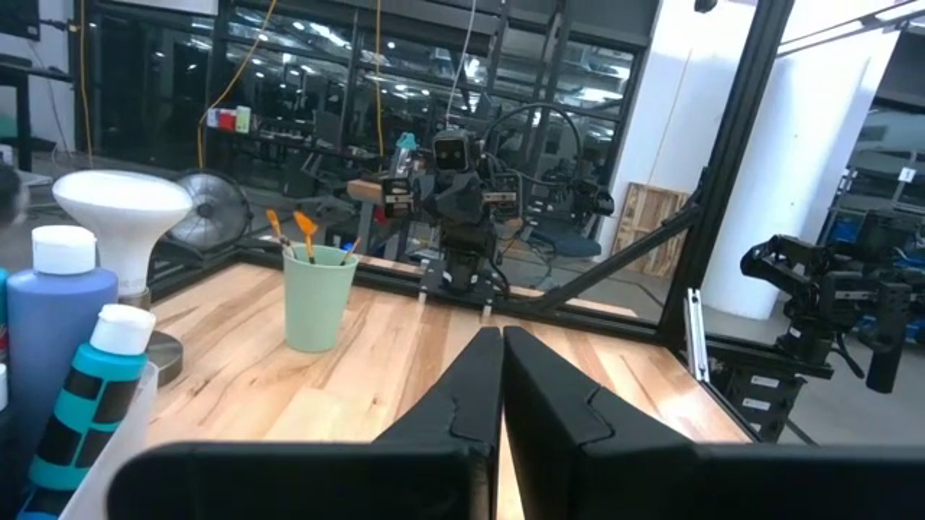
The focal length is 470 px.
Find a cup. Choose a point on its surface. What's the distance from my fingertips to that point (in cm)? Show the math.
Where the fingertips would meet: pixel (508, 346), depth ≈ 11.0 cm
Cup: pixel (320, 298), depth ≈ 50.2 cm
Forward = object depth − fingertip depth = 50.2 − 11.0 = 39.2 cm
Right of the fingertips ≈ -16.6 cm
Down from the fingertips ≈ 1.7 cm
Straight-line distance = √(forward² + right² + down²) = √(39.2² + (-16.6)² + 1.7²) = 42.6 cm
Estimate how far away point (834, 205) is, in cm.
384.5
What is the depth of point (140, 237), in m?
0.38
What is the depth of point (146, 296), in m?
0.41
